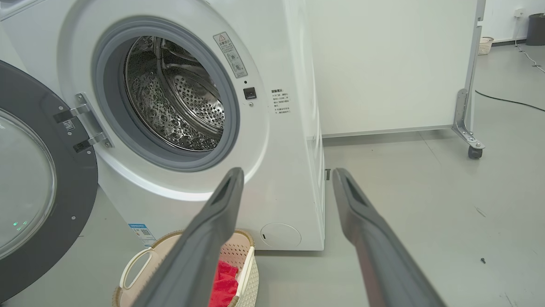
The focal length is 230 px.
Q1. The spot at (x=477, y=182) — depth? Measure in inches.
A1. About 28.3 in from the camera.

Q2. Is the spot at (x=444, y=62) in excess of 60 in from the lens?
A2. no

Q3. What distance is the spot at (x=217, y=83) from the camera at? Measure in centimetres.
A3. Somewhere near 41.1 cm.

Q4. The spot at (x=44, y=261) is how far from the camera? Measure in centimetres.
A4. The spot at (x=44, y=261) sits about 41.9 cm away.

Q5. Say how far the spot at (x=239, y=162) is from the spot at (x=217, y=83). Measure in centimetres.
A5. Roughly 17.1 cm.

